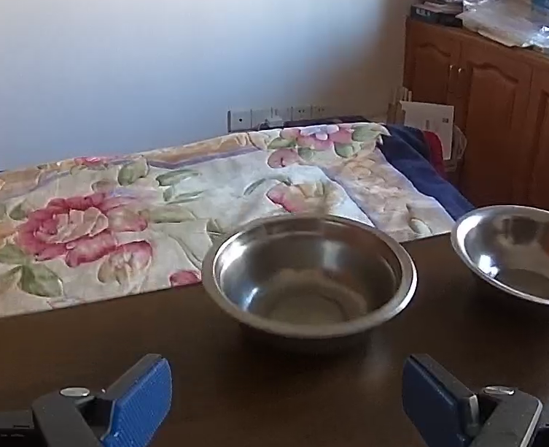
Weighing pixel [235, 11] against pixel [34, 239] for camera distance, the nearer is pixel [34, 239].
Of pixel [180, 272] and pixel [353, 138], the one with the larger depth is pixel [353, 138].
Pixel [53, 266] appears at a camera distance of 86.9 cm.
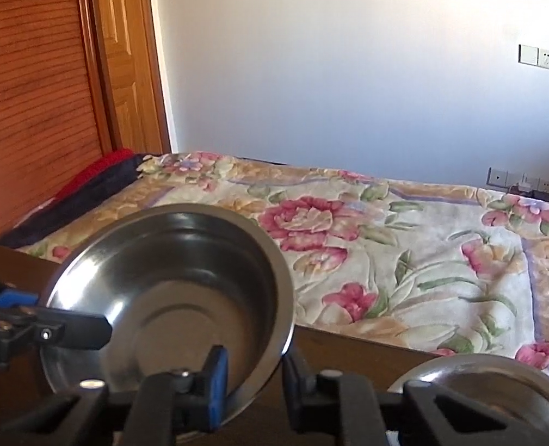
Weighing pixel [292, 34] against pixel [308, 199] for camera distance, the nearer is pixel [308, 199].
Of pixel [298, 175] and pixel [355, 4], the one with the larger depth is pixel [355, 4].
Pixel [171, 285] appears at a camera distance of 18.7 cm.
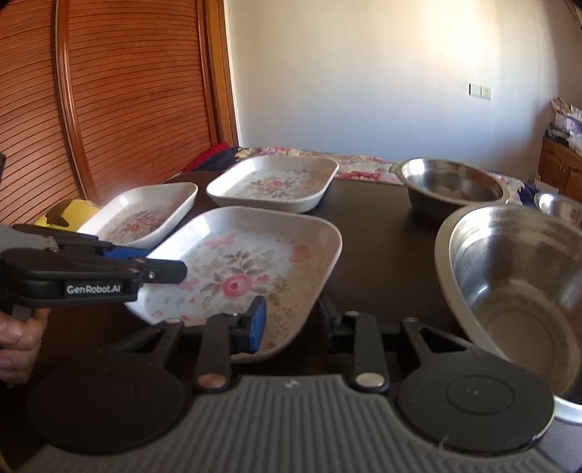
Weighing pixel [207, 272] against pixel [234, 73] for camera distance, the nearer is pixel [207, 272].
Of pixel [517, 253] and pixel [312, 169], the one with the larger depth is pixel [312, 169].
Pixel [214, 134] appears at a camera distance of 117.0 cm.
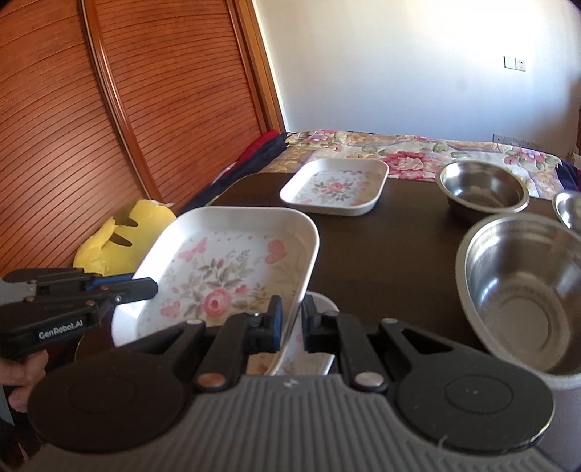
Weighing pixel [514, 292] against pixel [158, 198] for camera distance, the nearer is pixel [514, 292].
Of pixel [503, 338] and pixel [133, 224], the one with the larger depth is pixel [133, 224].
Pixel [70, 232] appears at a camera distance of 59.5 cm.
